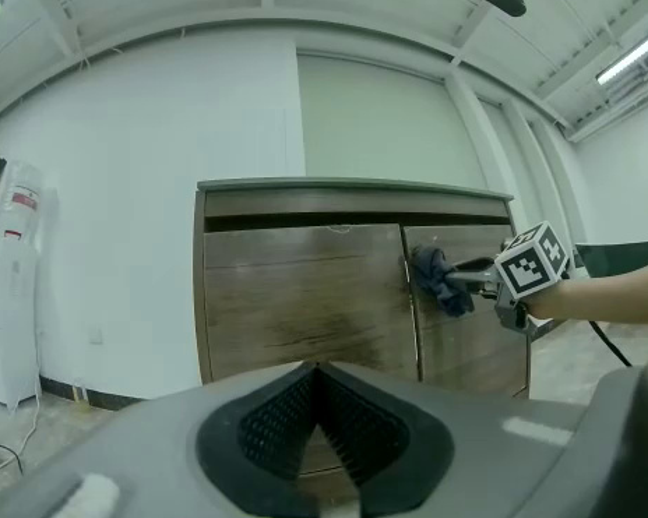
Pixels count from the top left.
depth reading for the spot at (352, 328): 34.3 cm.
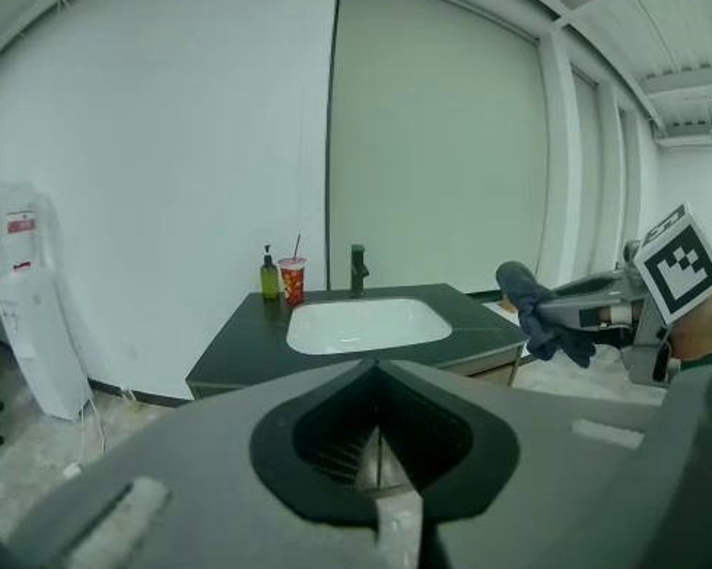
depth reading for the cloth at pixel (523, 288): 22.3 cm.
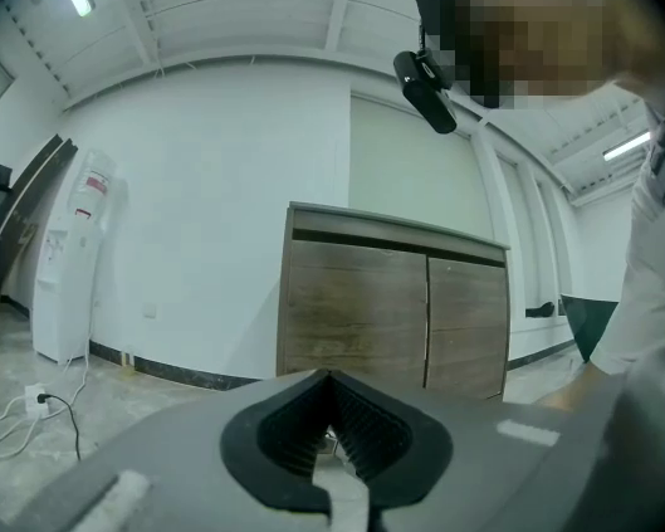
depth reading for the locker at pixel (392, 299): 45.0 cm.
